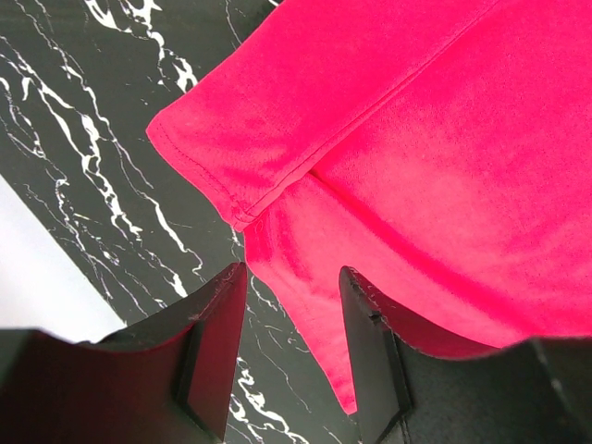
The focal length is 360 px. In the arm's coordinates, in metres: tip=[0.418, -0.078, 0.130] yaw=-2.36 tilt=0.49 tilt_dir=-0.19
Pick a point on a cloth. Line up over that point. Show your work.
Cloth: pixel (401, 141)
Going straight down, the gripper lands at: (343, 181)
Offset right in the picture ≈ 0.035 m
Offset up in the picture ≈ 0.032 m
Picture right, in the arm's axes = (cos(yaw), sin(yaw)) = (cos(-2.36), sin(-2.36)) = (-0.710, -0.704)
Picture up, in the arm's axes = (-sin(yaw), cos(yaw)) = (0.704, -0.710)
Move = offset right × picture right + offset up × picture up = 0.035 × (-0.710, -0.704) + 0.032 × (0.704, -0.710) = (-0.002, -0.047) m
Goal = tip + move = (0.418, -0.078) + (-0.002, -0.047) = (0.416, -0.125) m
Distance to move = √((-0.002)² + (-0.047)²) = 0.047 m
Lined up before moving (within 0.02 m)? 0.047 ≥ 0.02, so no
